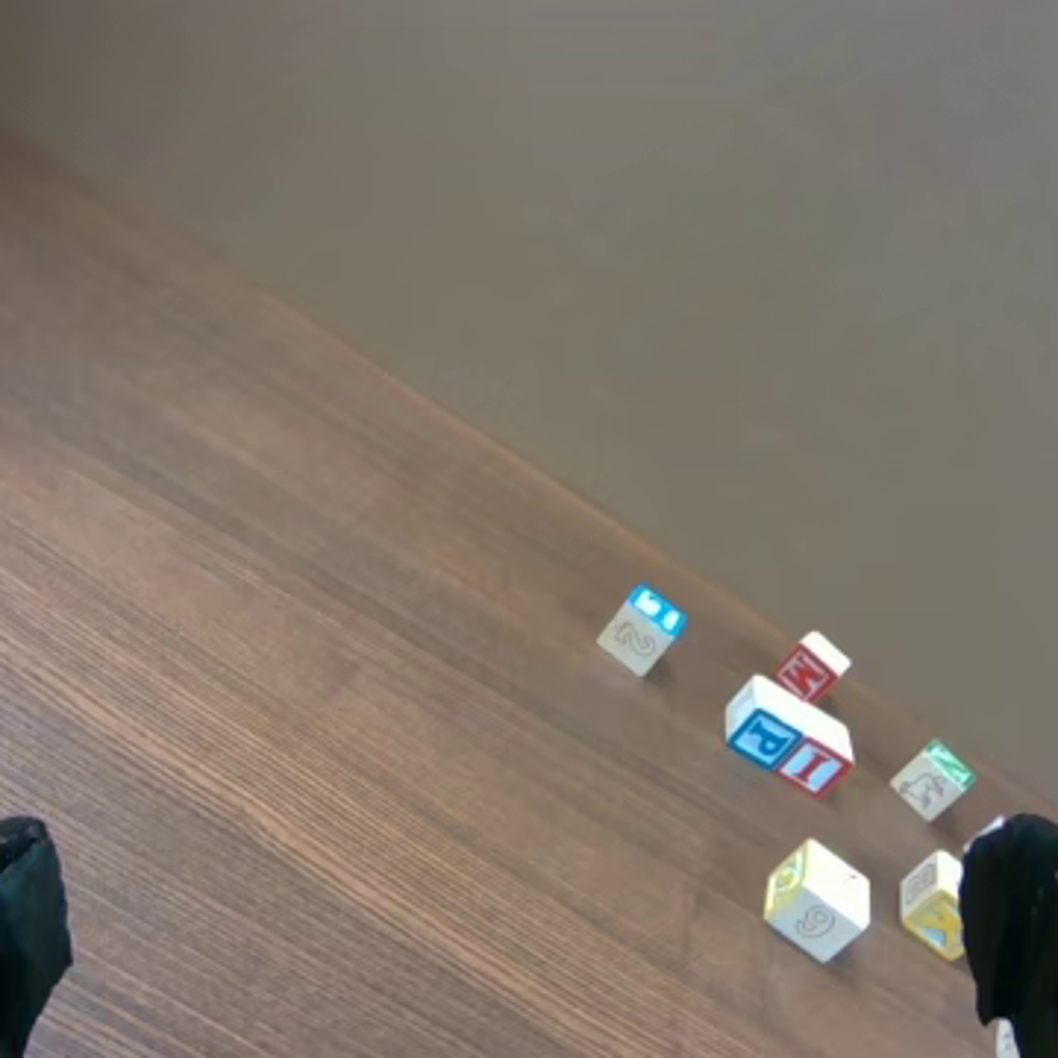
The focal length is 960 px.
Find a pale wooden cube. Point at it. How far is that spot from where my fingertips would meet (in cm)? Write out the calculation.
Where the fingertips would meet: at (523, 869), depth ~ 9.5 cm
Pale wooden cube: at (930, 886), depth ~ 43.5 cm
Ahead = object depth - fingertip depth = 43.5 - 9.5 = 34.0 cm
Right of the fingertips ~ 18.3 cm
Down from the fingertips ~ 12.9 cm
Distance = sqrt(ahead**2 + right**2 + down**2) = sqrt(34.0**2 + 18.3**2 + 12.9**2) = 40.7 cm
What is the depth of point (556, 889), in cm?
34.2
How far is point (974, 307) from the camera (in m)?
0.535
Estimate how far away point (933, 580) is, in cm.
60.4
